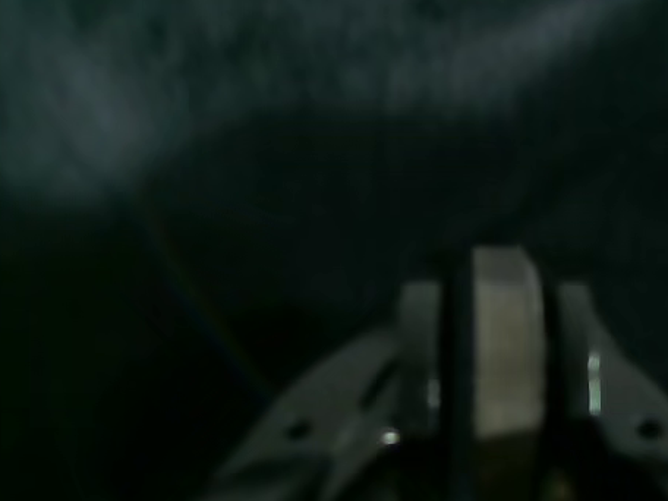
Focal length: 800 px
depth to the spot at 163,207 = 146 millimeters.
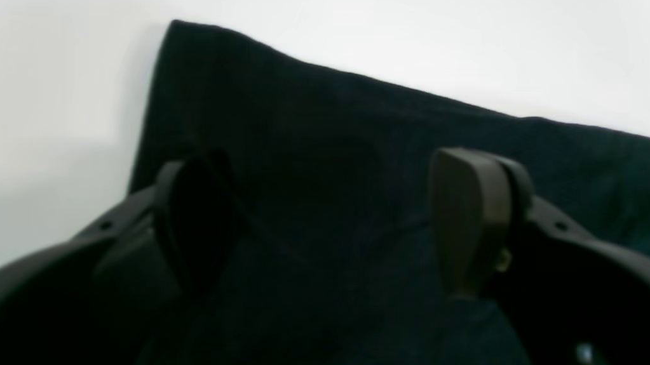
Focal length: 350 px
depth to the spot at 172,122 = 132 millimeters.
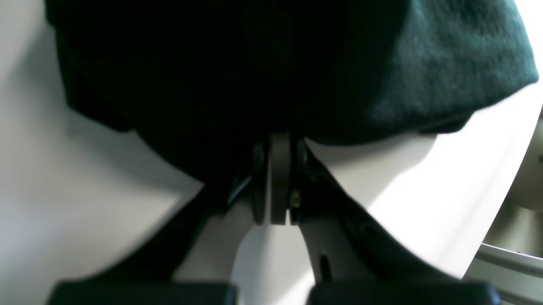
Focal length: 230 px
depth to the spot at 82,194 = 93 millimeters.
